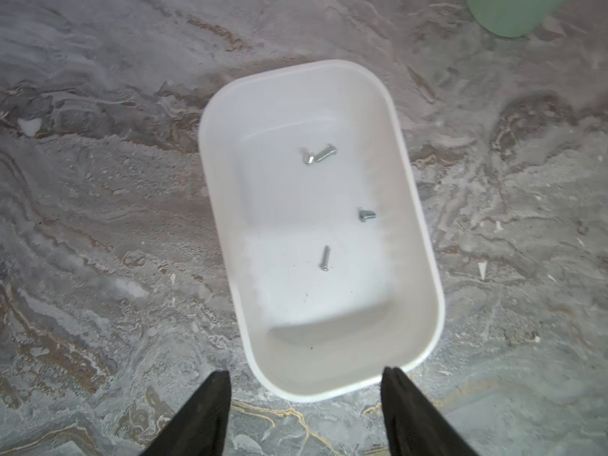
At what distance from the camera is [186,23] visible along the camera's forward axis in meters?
0.27

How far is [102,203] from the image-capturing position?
250 mm

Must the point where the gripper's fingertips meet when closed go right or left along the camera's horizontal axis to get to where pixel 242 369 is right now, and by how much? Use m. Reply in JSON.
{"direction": "left", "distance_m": 0.060}

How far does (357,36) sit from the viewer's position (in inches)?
11.14

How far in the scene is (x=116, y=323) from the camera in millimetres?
241

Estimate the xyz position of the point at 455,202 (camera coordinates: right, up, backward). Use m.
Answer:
(0.164, 0.025, -0.276)

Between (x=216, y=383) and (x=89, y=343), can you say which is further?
(x=89, y=343)

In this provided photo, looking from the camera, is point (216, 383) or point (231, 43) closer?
point (216, 383)

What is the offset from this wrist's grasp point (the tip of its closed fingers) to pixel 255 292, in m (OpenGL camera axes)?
(-0.048, -0.007, -0.153)

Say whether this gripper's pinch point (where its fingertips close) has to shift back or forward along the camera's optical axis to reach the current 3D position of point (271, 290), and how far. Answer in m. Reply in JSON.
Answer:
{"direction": "forward", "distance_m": 0.156}

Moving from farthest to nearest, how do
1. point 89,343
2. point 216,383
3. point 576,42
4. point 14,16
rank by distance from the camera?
point 576,42
point 14,16
point 89,343
point 216,383

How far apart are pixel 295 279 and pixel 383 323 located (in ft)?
0.32

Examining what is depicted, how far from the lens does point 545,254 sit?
279 mm

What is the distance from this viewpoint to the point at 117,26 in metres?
0.27

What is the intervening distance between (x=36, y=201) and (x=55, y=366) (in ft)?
0.48

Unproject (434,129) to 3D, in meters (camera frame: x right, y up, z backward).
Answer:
(0.143, 0.100, -0.281)

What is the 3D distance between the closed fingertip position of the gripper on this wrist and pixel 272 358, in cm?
15.6

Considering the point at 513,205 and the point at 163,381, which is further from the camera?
the point at 513,205

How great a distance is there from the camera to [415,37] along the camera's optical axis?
0.29m

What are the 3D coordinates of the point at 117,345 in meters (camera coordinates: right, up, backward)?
(-0.175, -0.104, -0.239)

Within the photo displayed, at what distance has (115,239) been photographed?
24.8 centimetres

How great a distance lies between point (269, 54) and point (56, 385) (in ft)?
1.20

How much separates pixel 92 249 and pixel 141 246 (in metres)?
0.04

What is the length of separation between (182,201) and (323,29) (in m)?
0.23

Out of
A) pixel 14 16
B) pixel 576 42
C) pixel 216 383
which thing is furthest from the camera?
pixel 576 42

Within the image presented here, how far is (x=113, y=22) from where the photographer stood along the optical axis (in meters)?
0.27
